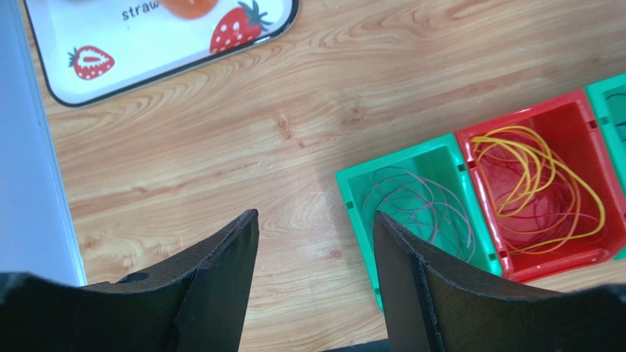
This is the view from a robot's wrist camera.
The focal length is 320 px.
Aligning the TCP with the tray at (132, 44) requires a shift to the left.
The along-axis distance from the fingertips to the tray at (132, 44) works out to 12.8 in.
